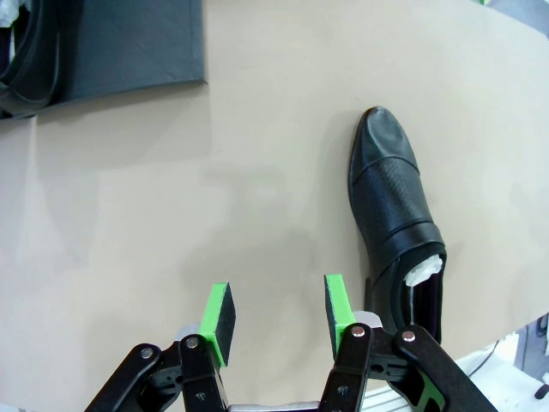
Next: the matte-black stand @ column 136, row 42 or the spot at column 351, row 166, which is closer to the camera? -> matte-black stand @ column 136, row 42
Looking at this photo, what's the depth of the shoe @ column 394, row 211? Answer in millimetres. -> 293
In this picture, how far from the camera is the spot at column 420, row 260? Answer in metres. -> 0.268
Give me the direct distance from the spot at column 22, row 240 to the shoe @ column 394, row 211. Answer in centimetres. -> 42.7
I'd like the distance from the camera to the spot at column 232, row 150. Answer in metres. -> 0.329
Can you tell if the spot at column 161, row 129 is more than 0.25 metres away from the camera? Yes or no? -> Yes
